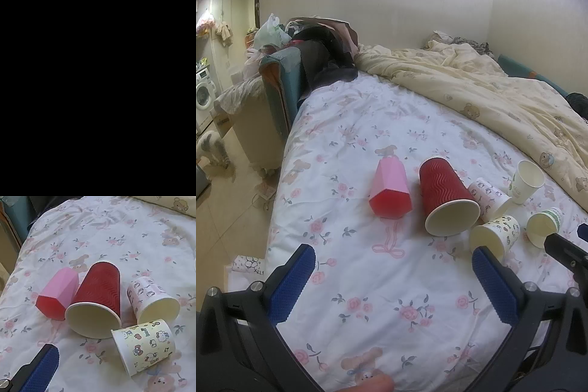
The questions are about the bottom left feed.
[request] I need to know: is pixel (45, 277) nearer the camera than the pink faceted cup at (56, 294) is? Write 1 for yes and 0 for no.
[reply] 0
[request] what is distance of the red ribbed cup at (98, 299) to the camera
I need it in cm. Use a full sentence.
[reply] The distance from the camera to the red ribbed cup at (98, 299) is 25.3 centimeters.
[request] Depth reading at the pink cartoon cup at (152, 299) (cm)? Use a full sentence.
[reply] The distance between the lens and the pink cartoon cup at (152, 299) is 23.8 centimeters.
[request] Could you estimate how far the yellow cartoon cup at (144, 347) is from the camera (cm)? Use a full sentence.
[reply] The range from the camera to the yellow cartoon cup at (144, 347) is 20.5 centimeters.
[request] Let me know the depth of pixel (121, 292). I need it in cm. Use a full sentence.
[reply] Pixel (121, 292) has a depth from the camera of 34.8 centimeters.
